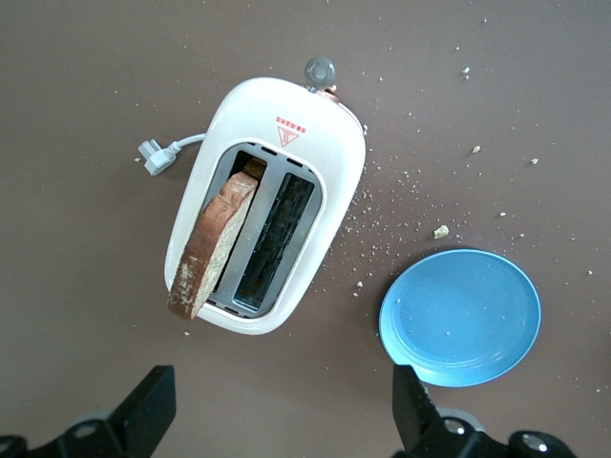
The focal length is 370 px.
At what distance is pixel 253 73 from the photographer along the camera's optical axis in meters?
0.419

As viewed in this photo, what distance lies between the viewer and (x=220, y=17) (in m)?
0.404

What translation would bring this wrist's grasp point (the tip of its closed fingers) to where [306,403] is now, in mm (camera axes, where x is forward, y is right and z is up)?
(392, 7, -195)

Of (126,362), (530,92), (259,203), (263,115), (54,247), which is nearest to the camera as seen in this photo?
(263,115)

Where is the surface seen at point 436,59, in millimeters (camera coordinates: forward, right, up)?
(398, 139, 188)

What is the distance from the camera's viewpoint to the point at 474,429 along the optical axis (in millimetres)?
102

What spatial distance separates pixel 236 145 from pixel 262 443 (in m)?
0.507

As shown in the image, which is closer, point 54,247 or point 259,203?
point 259,203

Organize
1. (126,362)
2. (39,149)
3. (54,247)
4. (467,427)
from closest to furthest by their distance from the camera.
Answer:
1. (467,427)
2. (39,149)
3. (54,247)
4. (126,362)

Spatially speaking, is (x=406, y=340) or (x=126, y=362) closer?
(x=406, y=340)

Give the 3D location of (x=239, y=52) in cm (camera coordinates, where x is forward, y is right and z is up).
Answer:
(41.4, -7.8, 20.3)

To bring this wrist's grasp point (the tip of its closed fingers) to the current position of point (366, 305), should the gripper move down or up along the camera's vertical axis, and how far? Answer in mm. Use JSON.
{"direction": "down", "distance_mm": 35}

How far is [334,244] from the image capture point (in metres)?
0.474

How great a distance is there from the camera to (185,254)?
0.240 m

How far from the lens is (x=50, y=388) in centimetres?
59.5

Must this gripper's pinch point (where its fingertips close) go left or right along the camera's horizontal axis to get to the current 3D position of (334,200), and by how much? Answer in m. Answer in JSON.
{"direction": "right", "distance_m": 0.031}

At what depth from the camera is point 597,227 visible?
1.433 feet

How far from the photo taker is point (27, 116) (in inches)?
18.04

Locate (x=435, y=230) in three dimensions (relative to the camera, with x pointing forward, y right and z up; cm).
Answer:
(45.6, 15.7, 0.3)

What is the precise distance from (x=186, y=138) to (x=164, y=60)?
9.1 cm

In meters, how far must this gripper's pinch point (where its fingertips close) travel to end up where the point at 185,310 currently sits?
0.122

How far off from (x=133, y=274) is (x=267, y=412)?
11.47 inches

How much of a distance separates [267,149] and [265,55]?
183 millimetres

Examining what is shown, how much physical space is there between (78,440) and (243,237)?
22.2 cm

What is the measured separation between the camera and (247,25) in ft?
1.327

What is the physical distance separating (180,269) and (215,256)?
0.079ft

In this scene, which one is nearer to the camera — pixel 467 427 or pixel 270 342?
pixel 467 427
